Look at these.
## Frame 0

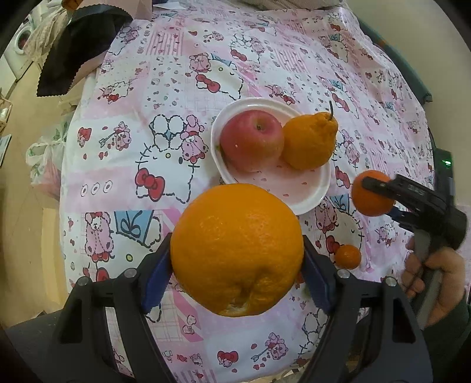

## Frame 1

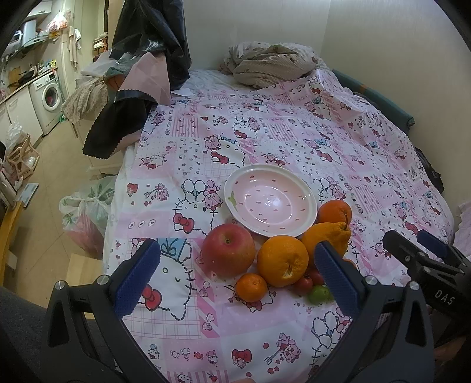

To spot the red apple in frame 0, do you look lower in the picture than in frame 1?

no

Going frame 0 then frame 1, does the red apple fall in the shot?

yes

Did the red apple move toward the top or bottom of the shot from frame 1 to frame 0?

top

